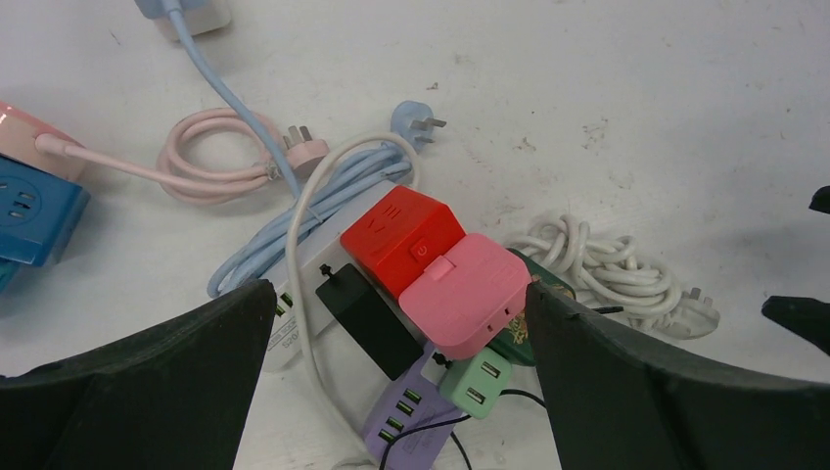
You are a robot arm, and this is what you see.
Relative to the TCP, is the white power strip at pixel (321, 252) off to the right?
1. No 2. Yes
1
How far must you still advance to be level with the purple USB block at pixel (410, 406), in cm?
1.4 cm
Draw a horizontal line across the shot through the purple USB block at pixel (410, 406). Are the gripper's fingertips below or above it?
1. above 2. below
1
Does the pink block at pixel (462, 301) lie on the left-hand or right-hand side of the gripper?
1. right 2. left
1
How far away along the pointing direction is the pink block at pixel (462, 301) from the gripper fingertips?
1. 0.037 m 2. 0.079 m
1
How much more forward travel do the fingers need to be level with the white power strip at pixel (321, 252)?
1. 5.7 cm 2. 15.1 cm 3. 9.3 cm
3
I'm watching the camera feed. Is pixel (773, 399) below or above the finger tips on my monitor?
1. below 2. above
1
